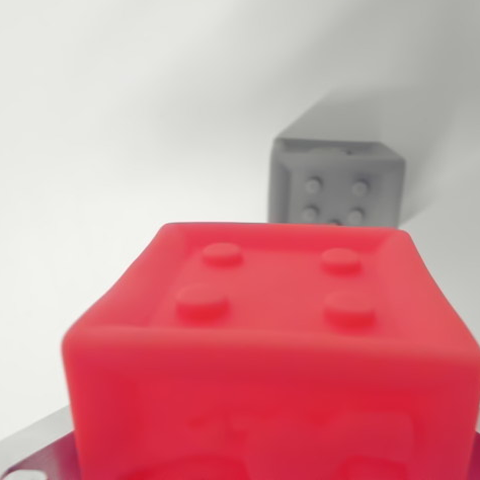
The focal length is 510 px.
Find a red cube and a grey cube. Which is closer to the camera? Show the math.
Red cube: pixel (255, 350), depth ≈ 6.6 cm
Grey cube: pixel (325, 181), depth ≈ 20.9 cm
Compare the depths: 6.6 < 20.9
Closer to the camera: red cube
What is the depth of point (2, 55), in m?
0.243
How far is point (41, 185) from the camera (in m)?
0.261
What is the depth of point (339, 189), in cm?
21.0
